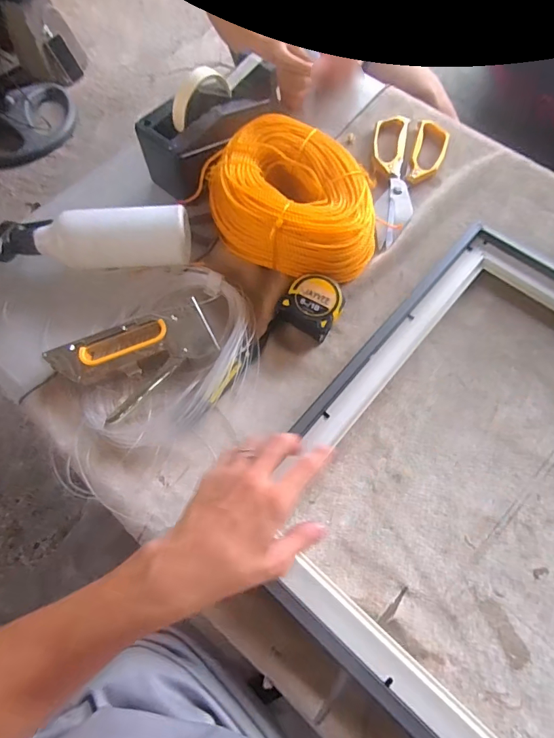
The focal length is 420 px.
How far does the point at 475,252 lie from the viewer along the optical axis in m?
0.52

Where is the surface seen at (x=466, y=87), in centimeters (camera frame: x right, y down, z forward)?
(81.8, -121.4, 179.6)

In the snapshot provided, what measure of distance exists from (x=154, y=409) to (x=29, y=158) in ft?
5.69

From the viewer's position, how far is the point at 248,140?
51.3 centimetres

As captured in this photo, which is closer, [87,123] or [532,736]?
[532,736]

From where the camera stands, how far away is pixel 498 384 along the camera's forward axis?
1.535ft

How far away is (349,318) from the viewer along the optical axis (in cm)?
50.9

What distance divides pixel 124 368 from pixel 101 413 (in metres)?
0.05

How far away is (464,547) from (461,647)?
83mm

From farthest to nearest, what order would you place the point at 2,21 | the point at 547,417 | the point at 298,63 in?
1. the point at 2,21
2. the point at 298,63
3. the point at 547,417

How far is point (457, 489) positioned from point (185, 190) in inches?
19.10

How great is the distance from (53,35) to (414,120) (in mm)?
1860

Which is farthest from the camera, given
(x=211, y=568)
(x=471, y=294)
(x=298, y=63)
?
(x=298, y=63)

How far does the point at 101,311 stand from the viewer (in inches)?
19.76

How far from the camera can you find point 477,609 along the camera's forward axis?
14.96 inches

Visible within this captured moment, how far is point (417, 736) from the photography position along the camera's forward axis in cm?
33.2

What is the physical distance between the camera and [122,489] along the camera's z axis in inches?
16.75

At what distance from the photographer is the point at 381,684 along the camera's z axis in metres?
0.34

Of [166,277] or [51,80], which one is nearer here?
[166,277]

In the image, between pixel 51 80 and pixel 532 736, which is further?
pixel 51 80

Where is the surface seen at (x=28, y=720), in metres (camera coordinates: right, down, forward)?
(-0.147, 0.208, 0.246)

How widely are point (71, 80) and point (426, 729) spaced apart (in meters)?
2.42

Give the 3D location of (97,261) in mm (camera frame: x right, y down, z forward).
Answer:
(-214, -128, 496)
